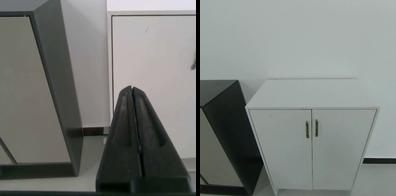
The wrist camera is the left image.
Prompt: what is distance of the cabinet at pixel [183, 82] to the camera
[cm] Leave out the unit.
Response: 51.5

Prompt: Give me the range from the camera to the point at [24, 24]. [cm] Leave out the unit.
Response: 43.5

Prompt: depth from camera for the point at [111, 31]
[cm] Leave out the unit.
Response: 43.4

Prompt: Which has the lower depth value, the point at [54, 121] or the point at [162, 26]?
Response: point at [162, 26]

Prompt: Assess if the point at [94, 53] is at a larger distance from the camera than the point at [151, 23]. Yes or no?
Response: yes

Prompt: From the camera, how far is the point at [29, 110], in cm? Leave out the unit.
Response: 60.4

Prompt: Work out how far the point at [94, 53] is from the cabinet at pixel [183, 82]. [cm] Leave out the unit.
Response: 38.8

